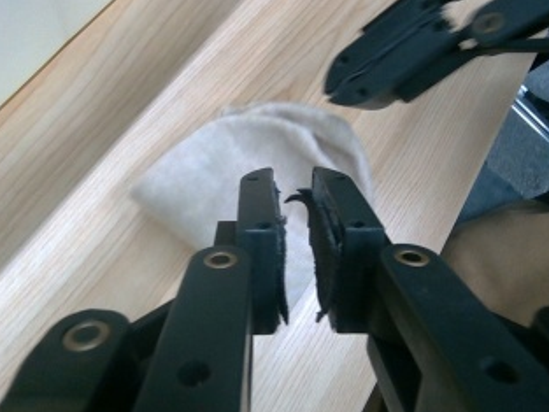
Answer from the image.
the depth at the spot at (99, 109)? Roughly 170 mm.
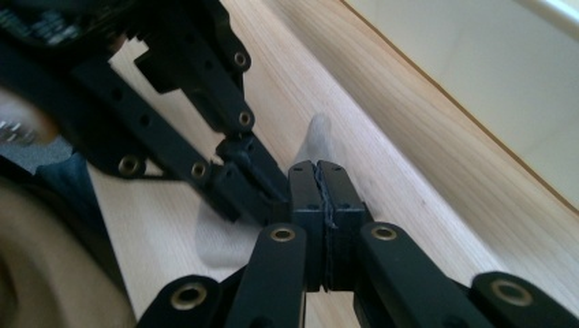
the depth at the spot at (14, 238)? Roughly 193 mm.
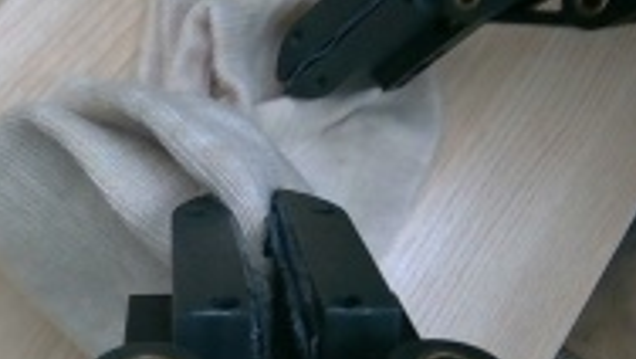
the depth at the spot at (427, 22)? Roughly 154 mm.
